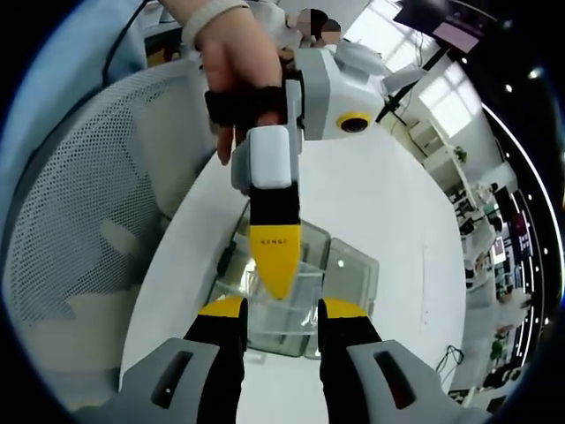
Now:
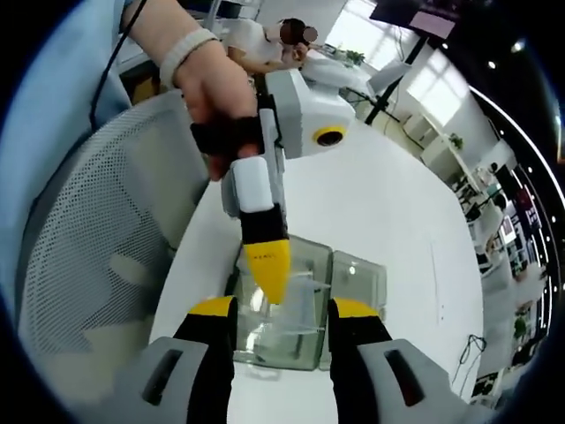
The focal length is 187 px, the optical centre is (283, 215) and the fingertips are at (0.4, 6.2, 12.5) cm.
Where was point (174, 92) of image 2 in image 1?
[192, 58]
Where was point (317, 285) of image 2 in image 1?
[311, 269]
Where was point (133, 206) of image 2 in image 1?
[134, 167]
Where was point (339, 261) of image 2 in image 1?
[335, 249]
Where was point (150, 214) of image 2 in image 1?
[149, 178]
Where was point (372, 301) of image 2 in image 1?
[362, 293]
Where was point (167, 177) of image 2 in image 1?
[171, 144]
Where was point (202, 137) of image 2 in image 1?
[217, 105]
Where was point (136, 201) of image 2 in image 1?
[137, 164]
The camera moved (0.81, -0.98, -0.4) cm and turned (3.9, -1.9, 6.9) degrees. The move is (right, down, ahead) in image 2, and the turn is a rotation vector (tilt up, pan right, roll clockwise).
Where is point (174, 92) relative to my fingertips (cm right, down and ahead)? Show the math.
In image 1: (192, 58)
Lens distortion: too large to triangulate
Depth by eye: about 16.4 cm
Right of the camera: about -13.4 cm
Down from the camera: about -15.3 cm
From the fingertips = (right, down, depth) - fingertips = (-13.4, -15.3, 16.4) - (0.4, 6.2, 12.5) = (-13.8, -21.5, 3.9) cm
Between the fingers? no
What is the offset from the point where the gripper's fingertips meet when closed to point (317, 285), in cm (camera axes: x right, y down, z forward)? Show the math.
In image 1: (311, 269)
Lens distortion: small
With the camera's turn undone = (311, 269) rotated by (-3.9, 1.9, -6.9) degrees = (325, 279)
Disparity in x = 325 - 317 = 8 px, too small to triangulate
Depth by eye: about 20.7 cm
Right of the camera: about 4.0 cm
Down from the camera: about 8.2 cm
From the fingertips = (right, down, depth) - fingertips = (4.0, 8.2, 20.7) - (0.4, 6.2, 12.5) = (3.6, 2.0, 8.2) cm
Between the fingers? no
